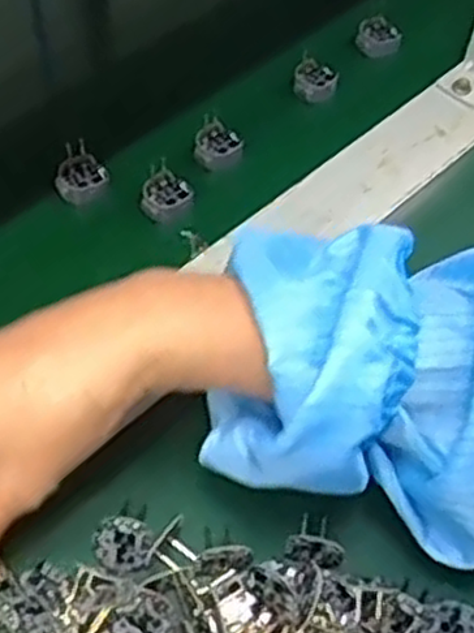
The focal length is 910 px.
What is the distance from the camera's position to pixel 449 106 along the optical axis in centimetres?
54.8

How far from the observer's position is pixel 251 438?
0.350m

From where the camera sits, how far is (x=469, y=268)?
1.238ft

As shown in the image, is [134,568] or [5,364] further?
[134,568]

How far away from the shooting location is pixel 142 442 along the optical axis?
403 mm

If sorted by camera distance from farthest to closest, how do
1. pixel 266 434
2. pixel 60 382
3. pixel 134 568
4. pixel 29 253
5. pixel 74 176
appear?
pixel 29 253
pixel 74 176
pixel 134 568
pixel 266 434
pixel 60 382

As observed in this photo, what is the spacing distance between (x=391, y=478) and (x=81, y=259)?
30.9cm

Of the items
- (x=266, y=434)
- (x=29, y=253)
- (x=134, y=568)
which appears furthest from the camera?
(x=29, y=253)

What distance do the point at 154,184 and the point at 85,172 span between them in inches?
1.61

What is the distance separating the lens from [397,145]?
53.2 cm

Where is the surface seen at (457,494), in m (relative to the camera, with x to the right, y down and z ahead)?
(0.084, 0.067, 0.355)

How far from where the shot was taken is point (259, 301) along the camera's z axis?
0.330m

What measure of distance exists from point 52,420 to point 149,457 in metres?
0.097

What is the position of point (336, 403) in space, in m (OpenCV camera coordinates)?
(0.033, 0.029, 0.312)

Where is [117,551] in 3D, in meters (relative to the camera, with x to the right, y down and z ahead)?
(-0.050, 0.097, 0.385)

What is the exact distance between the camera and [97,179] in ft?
1.656

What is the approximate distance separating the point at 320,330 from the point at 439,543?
106mm

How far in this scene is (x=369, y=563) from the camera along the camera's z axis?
1.292 feet

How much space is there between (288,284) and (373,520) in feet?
0.412

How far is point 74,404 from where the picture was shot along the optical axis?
1.032 feet

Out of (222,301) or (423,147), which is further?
(423,147)

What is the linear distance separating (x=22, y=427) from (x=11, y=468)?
1.9 cm

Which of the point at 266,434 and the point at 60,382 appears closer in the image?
the point at 60,382
